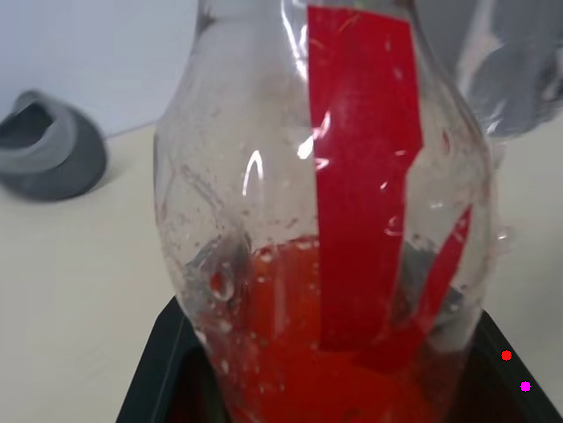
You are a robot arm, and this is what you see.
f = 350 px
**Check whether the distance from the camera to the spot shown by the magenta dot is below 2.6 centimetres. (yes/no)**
no

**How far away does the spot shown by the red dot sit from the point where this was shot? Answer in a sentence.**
From the look of it, the spot shown by the red dot is 6.5 centimetres from the camera.

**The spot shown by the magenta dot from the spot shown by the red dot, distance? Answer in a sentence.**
The direct distance between the spot shown by the magenta dot and the spot shown by the red dot works out to 0.6 centimetres.

